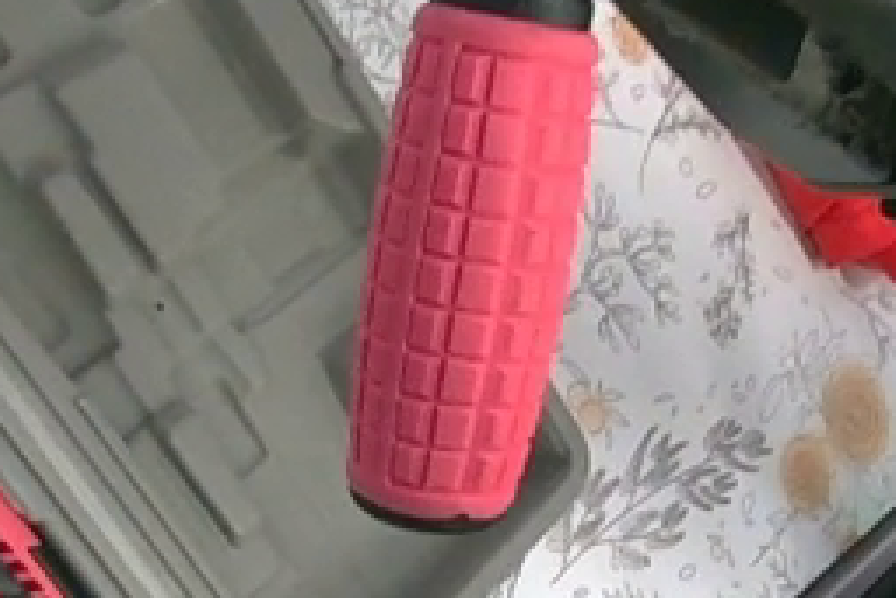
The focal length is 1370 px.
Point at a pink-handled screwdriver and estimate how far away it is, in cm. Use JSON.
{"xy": [474, 225], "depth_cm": 13.6}
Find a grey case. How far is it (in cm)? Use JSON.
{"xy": [71, 134], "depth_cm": 30.5}
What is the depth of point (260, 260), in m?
0.341
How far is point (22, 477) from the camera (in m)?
0.282
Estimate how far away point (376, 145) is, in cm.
35.1
